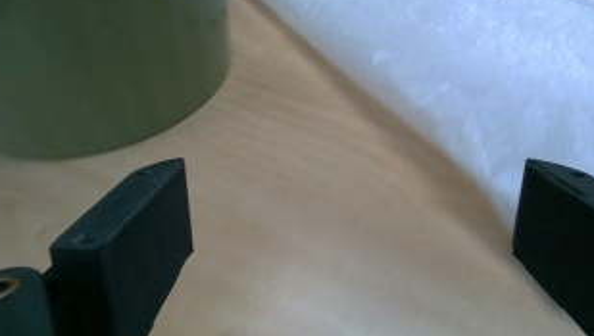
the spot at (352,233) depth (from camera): 17.8 centimetres.
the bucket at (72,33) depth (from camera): 17.5 centimetres.
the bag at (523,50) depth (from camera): 26.8 centimetres.
